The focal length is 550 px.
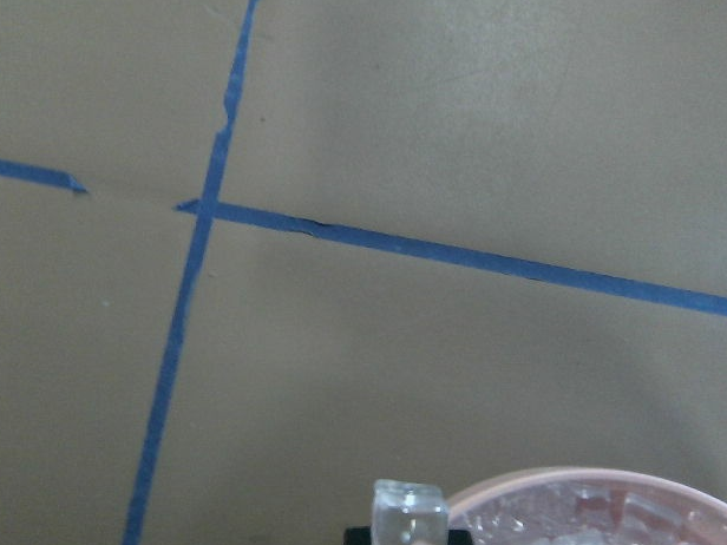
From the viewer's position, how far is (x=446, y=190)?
1.039 ft

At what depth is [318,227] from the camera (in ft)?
1.05

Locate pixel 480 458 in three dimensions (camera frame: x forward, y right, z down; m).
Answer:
(0.300, 0.064, 0.102)

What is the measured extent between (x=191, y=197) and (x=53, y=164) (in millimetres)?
91

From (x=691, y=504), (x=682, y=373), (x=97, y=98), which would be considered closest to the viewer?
(x=691, y=504)

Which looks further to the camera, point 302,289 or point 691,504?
point 302,289

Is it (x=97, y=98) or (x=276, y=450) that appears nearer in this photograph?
(x=276, y=450)

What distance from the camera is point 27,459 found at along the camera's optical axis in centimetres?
31.5

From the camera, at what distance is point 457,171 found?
1.042 ft

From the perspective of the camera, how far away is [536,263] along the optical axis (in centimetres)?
30.9

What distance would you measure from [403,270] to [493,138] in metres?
0.09

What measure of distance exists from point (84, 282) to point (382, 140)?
0.645ft

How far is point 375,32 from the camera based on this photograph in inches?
12.98

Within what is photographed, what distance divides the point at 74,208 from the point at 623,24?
34.6 centimetres

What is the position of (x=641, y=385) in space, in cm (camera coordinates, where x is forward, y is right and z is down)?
(29.8, 15.1, 6.1)

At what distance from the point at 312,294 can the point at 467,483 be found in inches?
5.32

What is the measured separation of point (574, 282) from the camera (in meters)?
0.31

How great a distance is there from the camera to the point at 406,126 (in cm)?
32.2

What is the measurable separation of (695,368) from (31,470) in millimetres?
378

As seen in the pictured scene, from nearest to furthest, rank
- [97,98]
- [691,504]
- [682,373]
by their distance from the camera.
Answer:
[691,504] < [682,373] < [97,98]

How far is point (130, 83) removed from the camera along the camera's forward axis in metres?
0.34

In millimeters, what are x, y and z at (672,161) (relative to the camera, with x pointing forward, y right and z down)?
(311, 176, -64)

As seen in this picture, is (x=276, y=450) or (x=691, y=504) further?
(x=276, y=450)
